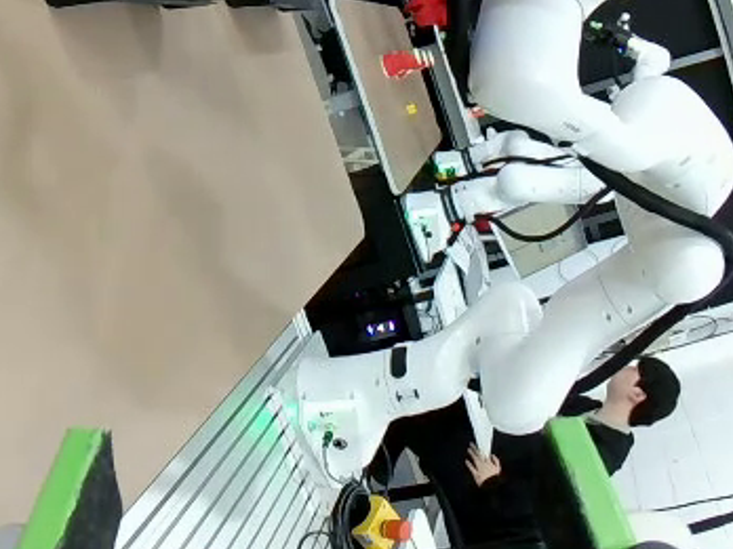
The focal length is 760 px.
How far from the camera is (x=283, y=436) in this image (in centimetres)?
111.1

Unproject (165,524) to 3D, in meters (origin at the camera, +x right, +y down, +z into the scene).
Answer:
(-0.217, 0.277, 0.790)

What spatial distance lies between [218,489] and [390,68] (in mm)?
1627

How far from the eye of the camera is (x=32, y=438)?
0.453 metres

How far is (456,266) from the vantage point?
270.4cm

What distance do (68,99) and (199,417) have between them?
0.296 m

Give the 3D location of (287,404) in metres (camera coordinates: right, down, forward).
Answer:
(-0.117, 0.196, 1.130)

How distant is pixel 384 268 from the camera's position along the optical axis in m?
2.288

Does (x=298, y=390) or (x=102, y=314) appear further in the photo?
(x=298, y=390)

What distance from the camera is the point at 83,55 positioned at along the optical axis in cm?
61.1

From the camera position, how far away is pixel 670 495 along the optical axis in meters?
3.084

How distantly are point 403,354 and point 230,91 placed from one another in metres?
0.480

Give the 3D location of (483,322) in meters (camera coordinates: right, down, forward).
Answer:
(0.176, 0.074, 1.143)

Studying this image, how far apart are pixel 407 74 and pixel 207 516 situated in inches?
76.28

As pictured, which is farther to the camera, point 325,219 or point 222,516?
point 325,219

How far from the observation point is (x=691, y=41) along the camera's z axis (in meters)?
4.014

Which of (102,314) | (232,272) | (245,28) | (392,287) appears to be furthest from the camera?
(392,287)

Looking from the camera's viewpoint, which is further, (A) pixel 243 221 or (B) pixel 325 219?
(B) pixel 325 219

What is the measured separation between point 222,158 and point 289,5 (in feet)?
0.986

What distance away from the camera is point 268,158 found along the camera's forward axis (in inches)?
38.17

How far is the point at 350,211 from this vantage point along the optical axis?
125.4 centimetres

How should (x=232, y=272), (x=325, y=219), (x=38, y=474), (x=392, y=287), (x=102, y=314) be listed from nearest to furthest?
(x=38, y=474), (x=102, y=314), (x=232, y=272), (x=325, y=219), (x=392, y=287)

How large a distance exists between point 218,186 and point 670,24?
13.079ft
